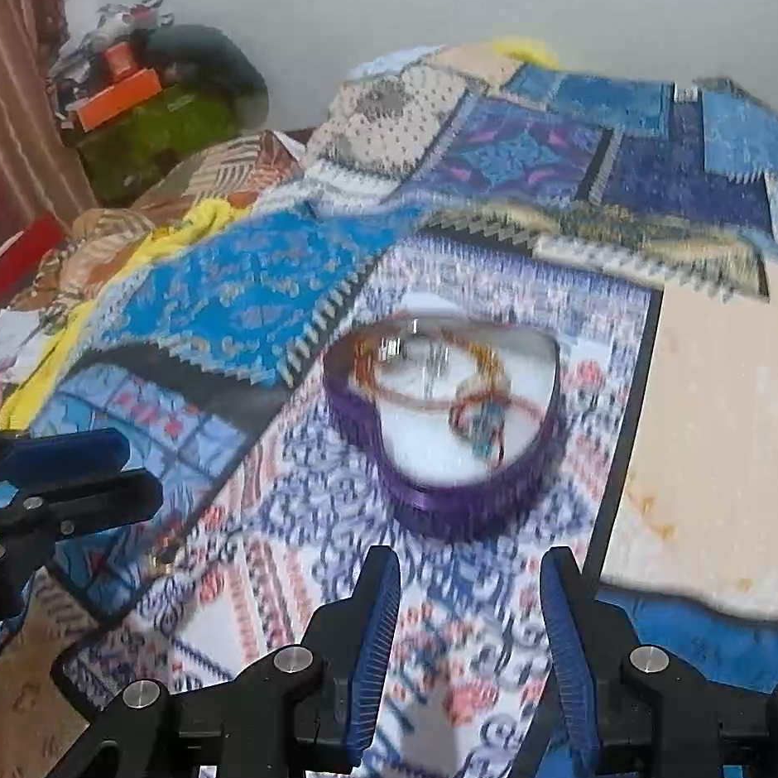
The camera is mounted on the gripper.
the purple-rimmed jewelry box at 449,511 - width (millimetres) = 92
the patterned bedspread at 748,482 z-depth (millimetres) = 205
